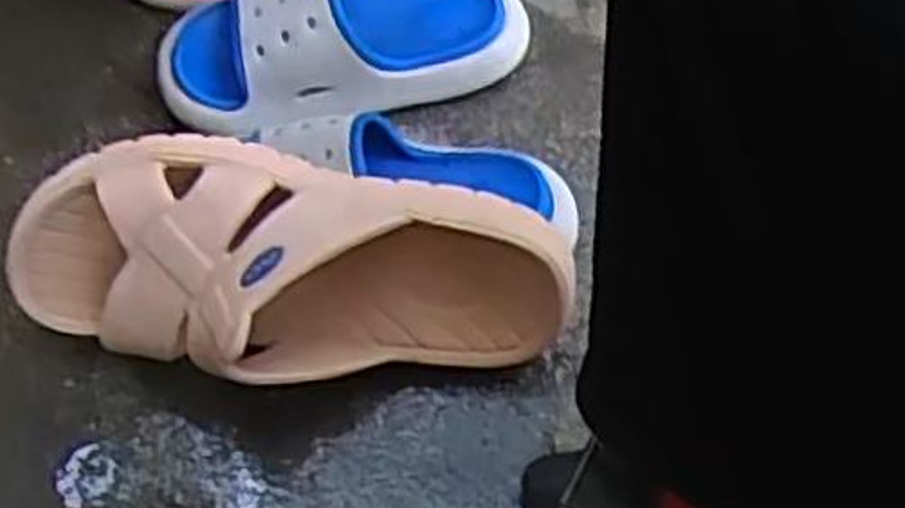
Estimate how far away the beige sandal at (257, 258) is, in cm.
59.5
